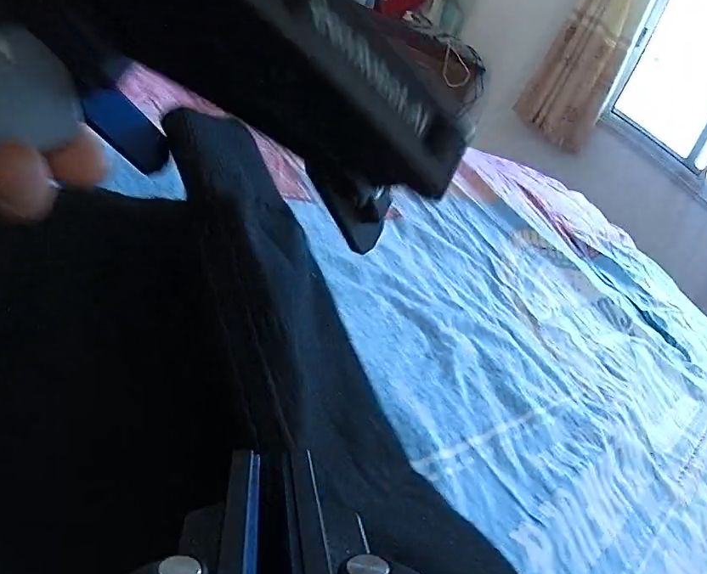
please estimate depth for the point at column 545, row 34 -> Roughly 2209 millimeters.
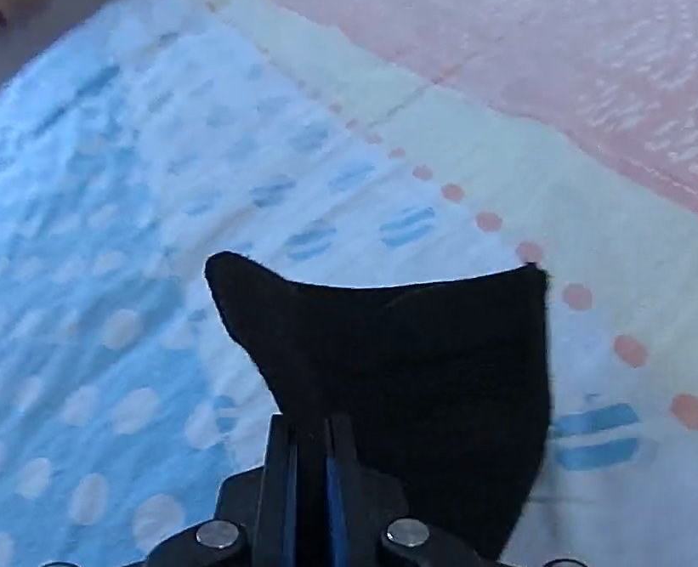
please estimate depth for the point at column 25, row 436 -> Roughly 294 millimeters.
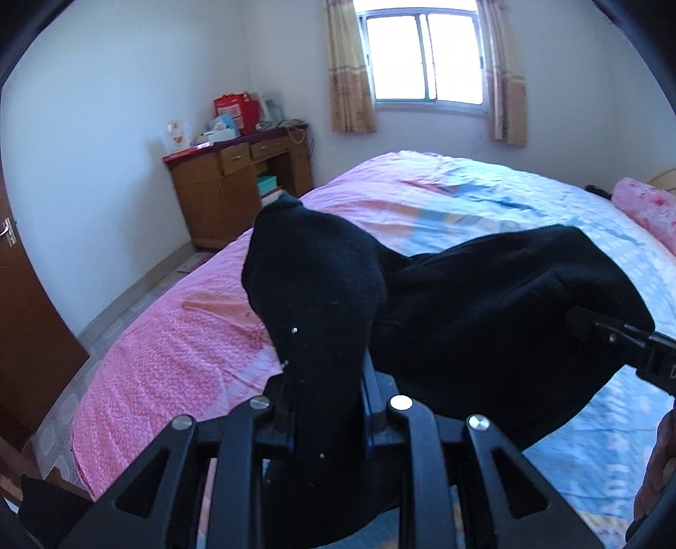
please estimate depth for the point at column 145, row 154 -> Roughly 1282 millimeters.
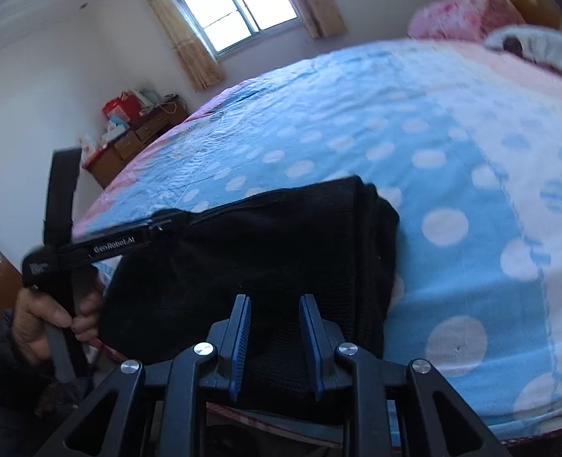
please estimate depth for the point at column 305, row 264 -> Roughly 125 millimeters.
